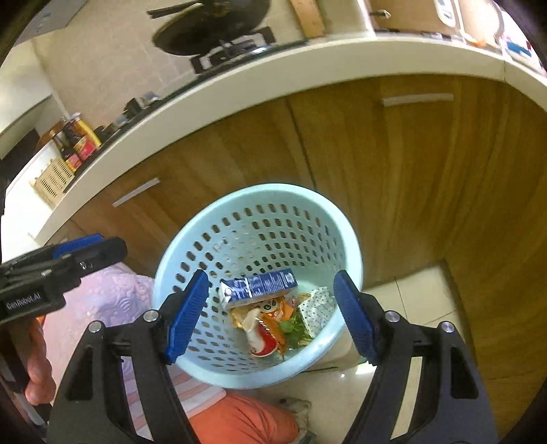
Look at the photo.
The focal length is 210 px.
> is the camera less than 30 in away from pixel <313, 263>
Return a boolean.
True
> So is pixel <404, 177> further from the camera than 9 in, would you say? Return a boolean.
True
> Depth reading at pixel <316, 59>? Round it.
Depth: 7 in.
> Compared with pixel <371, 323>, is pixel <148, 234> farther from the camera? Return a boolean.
True
